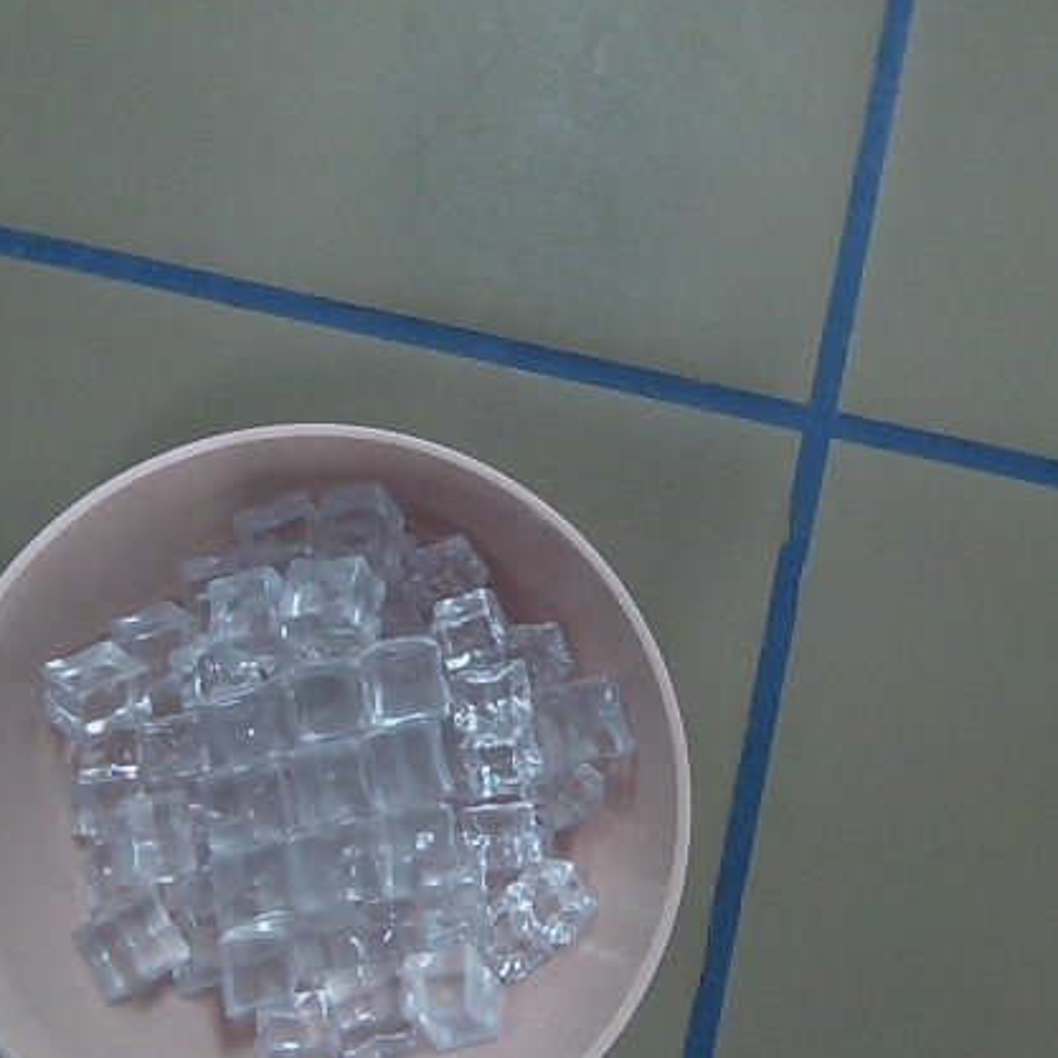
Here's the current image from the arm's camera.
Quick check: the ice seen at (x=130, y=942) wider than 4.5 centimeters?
no
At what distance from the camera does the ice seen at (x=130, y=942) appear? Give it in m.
0.352 meters
